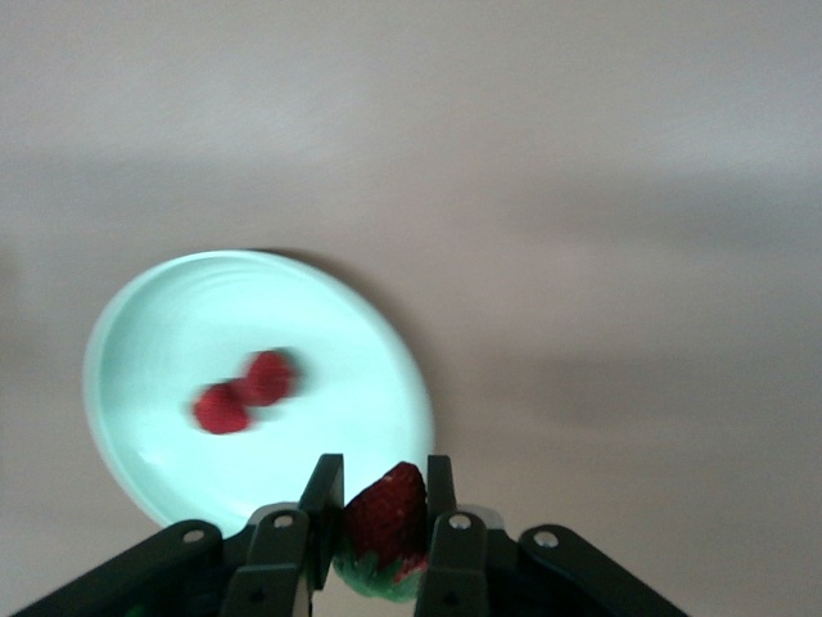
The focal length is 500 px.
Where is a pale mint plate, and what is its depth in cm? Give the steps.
Pixel: (181, 330)
Endpoints: (91, 430), (398, 337)
Apparent span = √((398 - 91)² + (430 - 337)²) = 321 px
Actual span ≈ 19.5 cm
Depth = focal length × actual span / apparent span = 500 × 19.5 / 321 = 30.4 cm
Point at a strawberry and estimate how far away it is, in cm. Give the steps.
Pixel: (221, 414)
Endpoints: (206, 389), (232, 432)
Apparent span = √((232 - 206)² + (432 - 389)²) = 50 px
Actual span ≈ 2.9 cm
Depth = focal length × actual span / apparent span = 500 × 2.9 / 50 = 29.0 cm
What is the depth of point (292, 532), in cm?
11.2
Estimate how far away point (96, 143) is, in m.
0.274
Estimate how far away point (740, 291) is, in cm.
25.0
